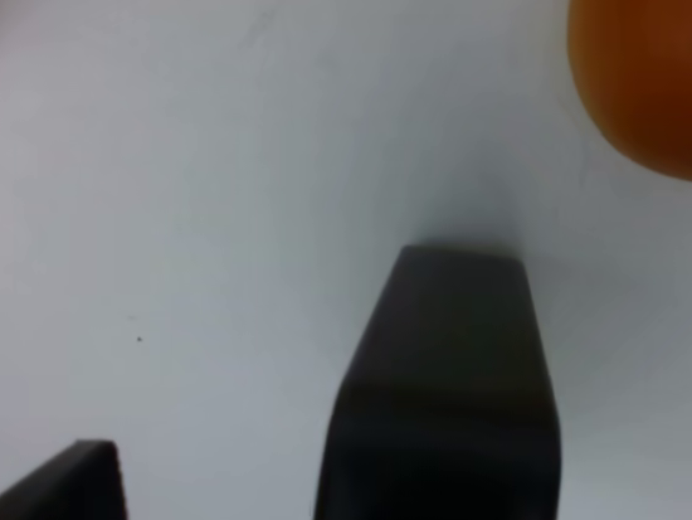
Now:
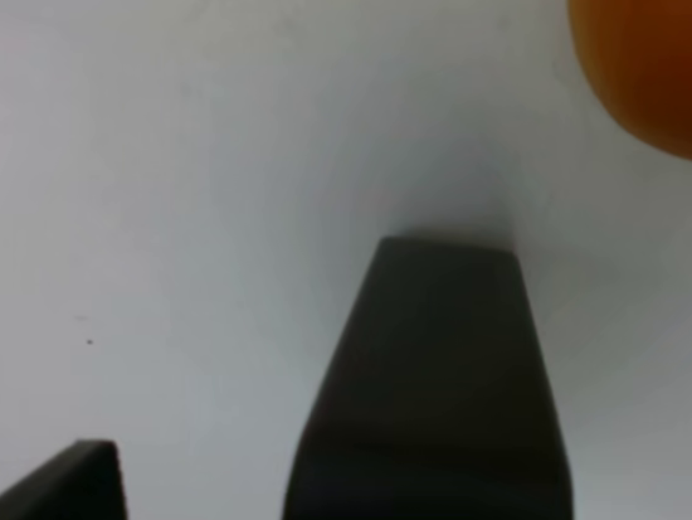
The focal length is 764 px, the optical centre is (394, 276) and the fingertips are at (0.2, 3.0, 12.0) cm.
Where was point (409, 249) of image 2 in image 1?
[427, 255]
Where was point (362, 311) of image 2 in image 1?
[385, 302]
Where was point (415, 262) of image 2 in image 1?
[432, 266]
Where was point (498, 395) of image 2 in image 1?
[500, 364]
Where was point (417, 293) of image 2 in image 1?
[432, 290]
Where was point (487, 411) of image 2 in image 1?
[490, 374]
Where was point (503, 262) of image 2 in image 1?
[512, 268]
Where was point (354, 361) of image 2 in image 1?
[378, 338]
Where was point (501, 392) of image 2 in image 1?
[502, 361]
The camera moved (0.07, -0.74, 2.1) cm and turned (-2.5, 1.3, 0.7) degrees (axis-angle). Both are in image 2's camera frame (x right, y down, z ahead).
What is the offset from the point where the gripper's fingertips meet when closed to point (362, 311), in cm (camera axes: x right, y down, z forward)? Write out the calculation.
Match in image 1: (385, 302)
Lens distortion: small
With the camera's turn undone = (385, 302) rotated by (2.5, -1.3, -0.7) degrees = (368, 269)
Parallax in y = 269 - 311 = -42 px
Pixels from centre = 269 - 276 = -7 px
Depth = (focal length × move down - pixels from centre × move ahead) / parallax = (764 × (-0.74) - (-7) × 2.1) / (-42) = (-565.36 - (-14.7)) / (-42) = -550.66 / (-42) = 13.1 cm
Right of the camera = (x - centre x) × depth / focal length = (362 - 394) × 13.1 / 764 = -0.5 cm
Down from the camera = (y - centre y) × depth / focal length = (311 - 276) × 13.1 / 764 = 0.6 cm
Offset = (right, down, depth) - fingertips = (-0.5, 0.6, 13.1) - (0.2, 3.0, 12.0) = (-0.7, -2.4, 1.1) cm
Between the fingers? no
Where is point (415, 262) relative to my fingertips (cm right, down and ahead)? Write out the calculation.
Match in image 1: (432, 266)
Lens distortion: small
With the camera's turn undone = (432, 266) rotated by (2.5, -1.3, -0.7) degrees = (414, 232)
Parallax in y = 232 - 262 = -30 px
Pixels from centre = 232 - 276 = -44 px
Depth = (focal length × move down - pixels from centre × move ahead) / parallax = (764 × (-0.74) - (-44) × 2.1) / (-30) = (-565.36 - (-92.4)) / (-30) = -472.96 / (-30) = 15.8 cm
Right of the camera = (x - centre x) × depth / focal length = (415 - 394) × 15.8 / 764 = 0.4 cm
Down from the camera = (y - centre y) × depth / focal length = (262 - 276) × 15.8 / 764 = -0.3 cm
Offset = (right, down, depth) - fingertips = (0.4, -0.3, 15.8) - (0.2, 3.0, 12.0) = (0.2, -3.3, 3.8) cm
Between the fingers? no
